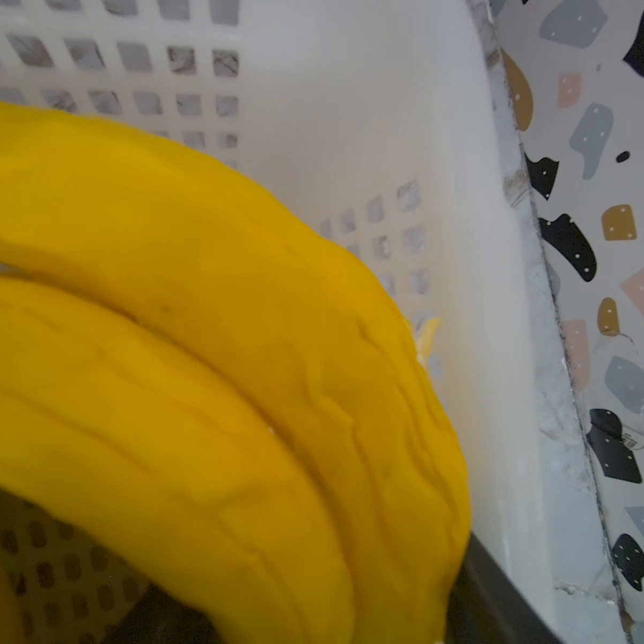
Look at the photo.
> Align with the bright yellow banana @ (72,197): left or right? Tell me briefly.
Left, no doubt.
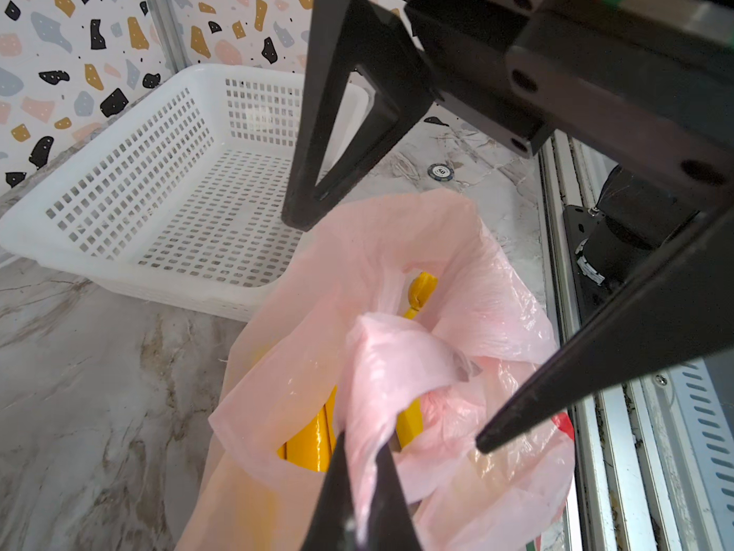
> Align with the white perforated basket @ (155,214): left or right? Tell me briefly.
Left, no doubt.
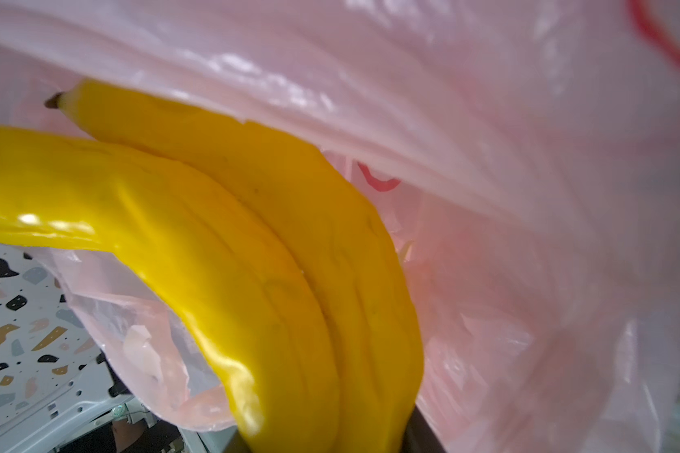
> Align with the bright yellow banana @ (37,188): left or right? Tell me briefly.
Left, no doubt.
